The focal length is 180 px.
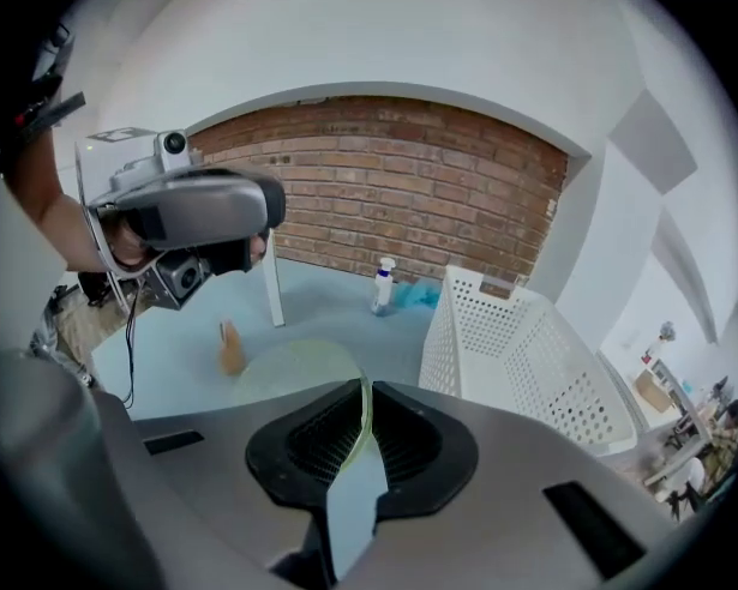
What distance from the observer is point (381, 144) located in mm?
516

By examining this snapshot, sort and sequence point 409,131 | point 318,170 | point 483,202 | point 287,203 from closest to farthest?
point 409,131 → point 483,202 → point 318,170 → point 287,203

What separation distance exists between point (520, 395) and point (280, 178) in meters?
1.062

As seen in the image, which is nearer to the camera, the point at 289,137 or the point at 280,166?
the point at 289,137

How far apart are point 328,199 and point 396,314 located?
508 millimetres

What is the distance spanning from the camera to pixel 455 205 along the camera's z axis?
1.854 feet

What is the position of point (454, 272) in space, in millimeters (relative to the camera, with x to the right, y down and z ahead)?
(184, -47, 370)

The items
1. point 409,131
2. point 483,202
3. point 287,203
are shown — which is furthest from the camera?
point 287,203

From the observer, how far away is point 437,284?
65.6cm

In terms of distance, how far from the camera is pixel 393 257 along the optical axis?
709 mm

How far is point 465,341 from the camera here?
42.9cm

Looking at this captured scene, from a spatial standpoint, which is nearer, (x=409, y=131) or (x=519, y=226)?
(x=409, y=131)

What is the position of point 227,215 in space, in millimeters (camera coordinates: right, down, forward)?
(-58, -33, 59)

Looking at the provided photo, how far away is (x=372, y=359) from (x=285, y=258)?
26.31 inches

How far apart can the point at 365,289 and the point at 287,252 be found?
43.6 centimetres

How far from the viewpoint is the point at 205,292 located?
1.609 feet

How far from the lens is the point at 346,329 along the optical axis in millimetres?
470

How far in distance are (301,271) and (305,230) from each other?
7.15 inches

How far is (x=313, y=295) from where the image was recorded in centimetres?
58.3

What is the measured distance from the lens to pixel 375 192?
0.603 meters

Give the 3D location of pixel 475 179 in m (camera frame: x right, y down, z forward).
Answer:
(0.367, -0.393, 0.505)

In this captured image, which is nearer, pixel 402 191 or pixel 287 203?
pixel 402 191

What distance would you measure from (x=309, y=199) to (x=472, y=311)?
699 millimetres
